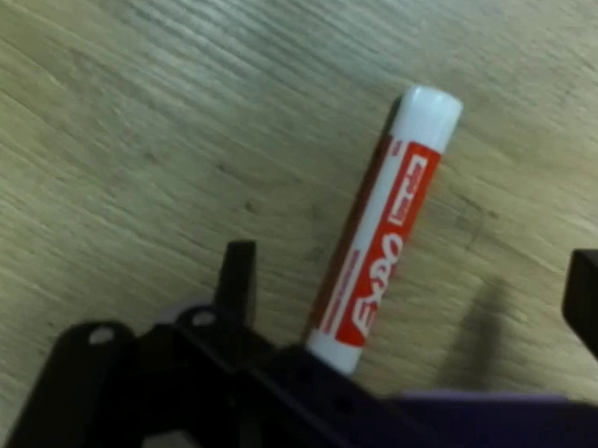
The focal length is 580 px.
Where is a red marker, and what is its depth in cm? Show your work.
Pixel: (378, 242)
Endpoints: (350, 214), (407, 238)
Apparent size = √((407 − 350)² + (238 − 214)²) = 62 px
Actual size ≈ 1.9 cm
Depth = focal length × actual size ÷ apparent size = 580 × 1.9 ÷ 62 = 17.8 cm
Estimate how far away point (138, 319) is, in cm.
18.3
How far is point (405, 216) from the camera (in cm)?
17.7
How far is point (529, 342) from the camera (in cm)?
19.6
